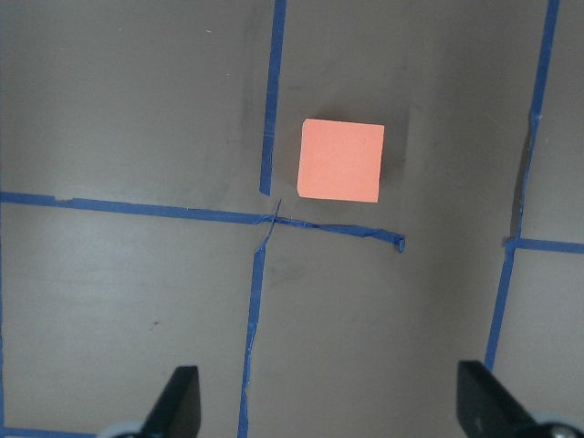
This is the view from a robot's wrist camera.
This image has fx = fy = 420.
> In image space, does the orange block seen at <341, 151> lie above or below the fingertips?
above
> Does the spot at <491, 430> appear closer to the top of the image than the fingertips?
no
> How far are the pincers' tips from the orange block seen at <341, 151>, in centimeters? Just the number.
20
